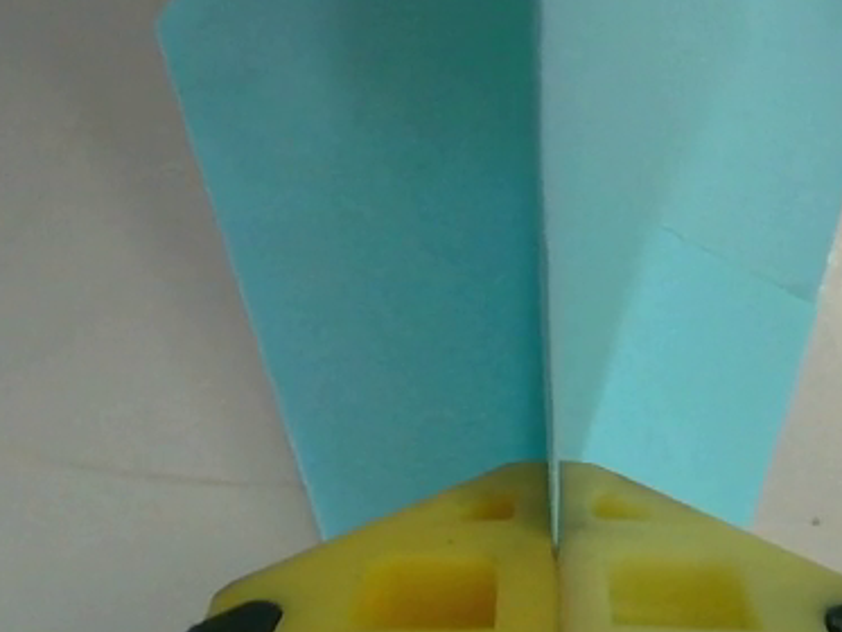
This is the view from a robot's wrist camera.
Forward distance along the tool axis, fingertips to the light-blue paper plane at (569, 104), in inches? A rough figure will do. Around 2 inches forward.
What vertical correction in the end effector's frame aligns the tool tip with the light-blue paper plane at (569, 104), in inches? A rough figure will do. You'd move 1 inch up.
